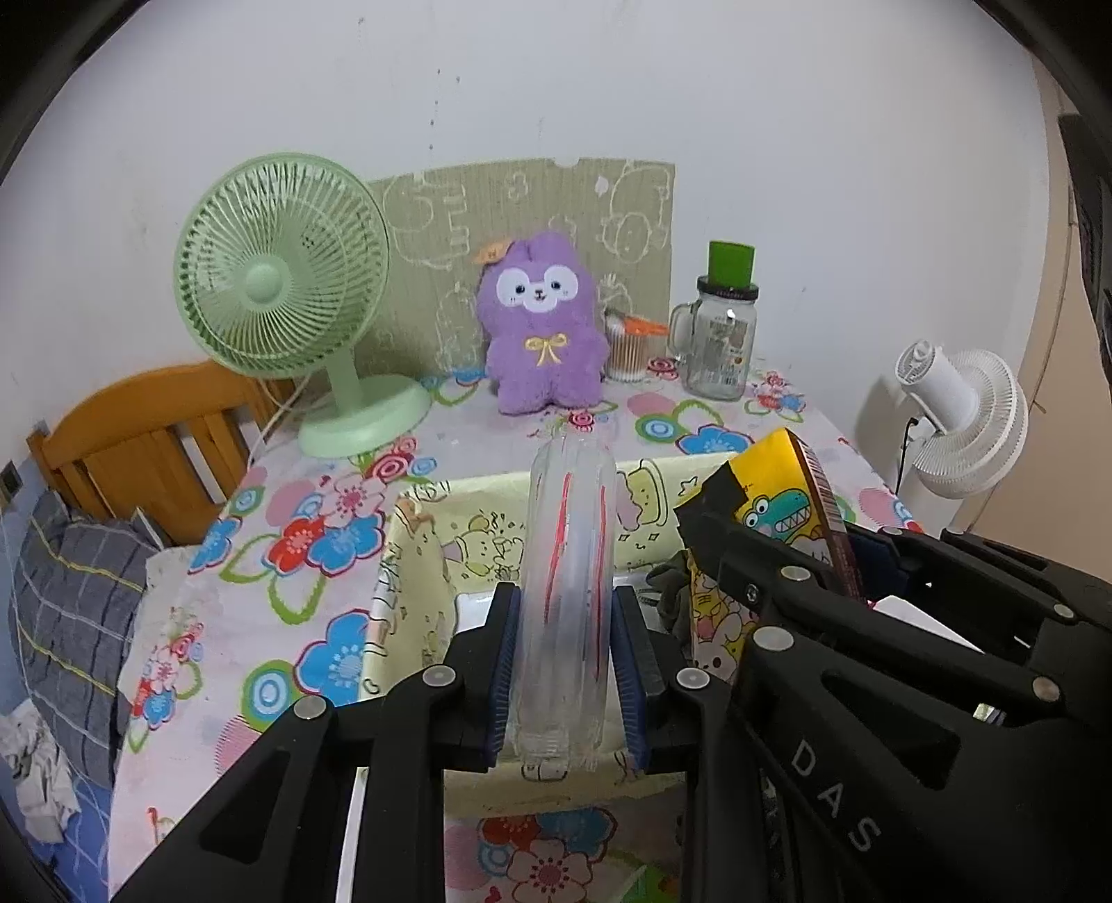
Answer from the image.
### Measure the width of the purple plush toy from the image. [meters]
0.12 m

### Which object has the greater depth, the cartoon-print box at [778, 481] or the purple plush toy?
The purple plush toy

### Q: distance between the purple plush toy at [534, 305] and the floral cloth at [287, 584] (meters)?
0.36 m

